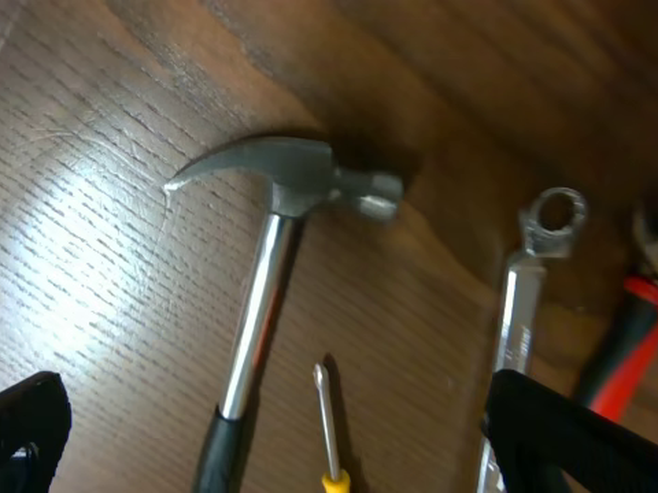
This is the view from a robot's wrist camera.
- How far do the arm's fingertips sit from the hammer at (x=295, y=163)?
(A) 12.9 centimeters
(B) 6.7 centimeters
- (B) 6.7 centimeters
